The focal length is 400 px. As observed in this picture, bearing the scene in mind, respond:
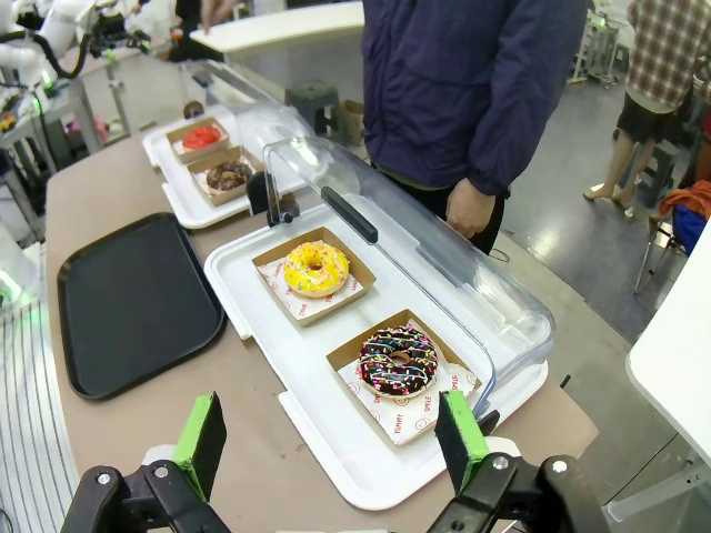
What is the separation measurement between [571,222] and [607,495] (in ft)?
4.53

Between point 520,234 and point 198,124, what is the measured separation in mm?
1508

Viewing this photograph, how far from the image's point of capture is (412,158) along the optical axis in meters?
0.75

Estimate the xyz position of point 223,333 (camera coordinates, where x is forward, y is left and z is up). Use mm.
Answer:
(530, 182, -82)

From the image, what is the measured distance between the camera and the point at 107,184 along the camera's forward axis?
0.80 meters

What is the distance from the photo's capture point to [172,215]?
70.3 centimetres

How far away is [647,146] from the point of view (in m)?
1.62

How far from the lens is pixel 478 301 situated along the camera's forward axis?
0.37m

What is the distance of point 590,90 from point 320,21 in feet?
11.21

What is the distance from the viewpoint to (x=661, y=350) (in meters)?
0.49

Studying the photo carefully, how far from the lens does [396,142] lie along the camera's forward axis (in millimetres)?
761

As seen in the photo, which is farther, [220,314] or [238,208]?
[238,208]

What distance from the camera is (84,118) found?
123.0cm

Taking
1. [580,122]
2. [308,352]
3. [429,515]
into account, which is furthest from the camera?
[580,122]

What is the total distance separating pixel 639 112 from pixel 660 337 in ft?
5.29

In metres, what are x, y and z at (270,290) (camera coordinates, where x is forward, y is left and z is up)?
(0.571, 0.123, -0.023)

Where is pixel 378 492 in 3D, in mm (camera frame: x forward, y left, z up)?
(377, -23, -227)

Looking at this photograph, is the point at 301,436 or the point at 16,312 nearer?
the point at 301,436

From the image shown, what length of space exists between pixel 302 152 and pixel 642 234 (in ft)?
6.89

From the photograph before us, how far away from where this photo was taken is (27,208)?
5.469ft

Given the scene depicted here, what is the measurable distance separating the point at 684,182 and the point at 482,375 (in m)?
2.08

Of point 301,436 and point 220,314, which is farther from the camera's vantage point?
point 220,314

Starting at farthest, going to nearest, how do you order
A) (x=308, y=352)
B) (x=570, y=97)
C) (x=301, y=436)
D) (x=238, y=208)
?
(x=570, y=97) > (x=238, y=208) > (x=308, y=352) > (x=301, y=436)
